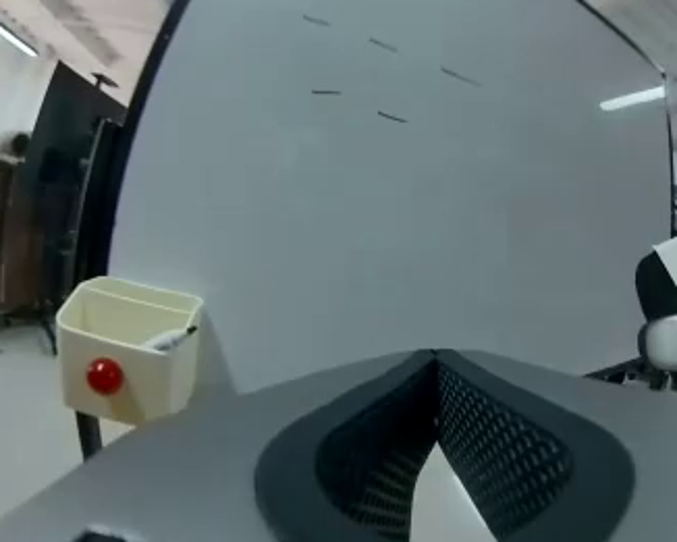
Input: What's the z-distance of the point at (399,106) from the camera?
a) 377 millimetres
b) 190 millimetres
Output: a
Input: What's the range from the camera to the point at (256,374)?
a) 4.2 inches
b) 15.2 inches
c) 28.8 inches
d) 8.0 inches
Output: b
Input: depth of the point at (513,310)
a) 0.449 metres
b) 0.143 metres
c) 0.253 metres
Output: a
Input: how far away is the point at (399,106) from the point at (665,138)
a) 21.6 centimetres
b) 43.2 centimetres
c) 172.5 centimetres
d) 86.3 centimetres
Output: d
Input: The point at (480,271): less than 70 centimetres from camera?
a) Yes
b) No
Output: a
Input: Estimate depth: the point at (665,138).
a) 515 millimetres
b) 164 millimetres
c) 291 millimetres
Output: a
